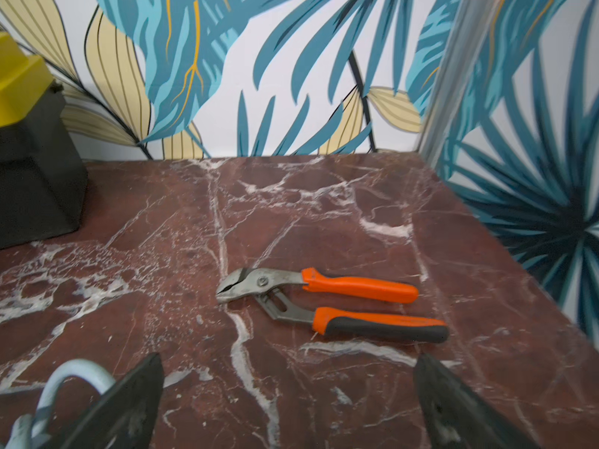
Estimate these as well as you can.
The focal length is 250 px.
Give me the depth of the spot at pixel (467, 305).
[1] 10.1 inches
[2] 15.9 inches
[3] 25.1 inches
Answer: 1
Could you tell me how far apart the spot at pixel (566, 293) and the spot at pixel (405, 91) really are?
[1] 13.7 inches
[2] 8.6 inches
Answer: 1
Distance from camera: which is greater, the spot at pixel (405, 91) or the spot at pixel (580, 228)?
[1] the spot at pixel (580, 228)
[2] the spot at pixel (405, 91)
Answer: 2
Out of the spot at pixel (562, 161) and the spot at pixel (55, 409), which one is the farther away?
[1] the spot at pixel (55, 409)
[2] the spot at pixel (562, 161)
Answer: 2
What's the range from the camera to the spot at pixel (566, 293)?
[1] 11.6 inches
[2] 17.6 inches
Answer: 1
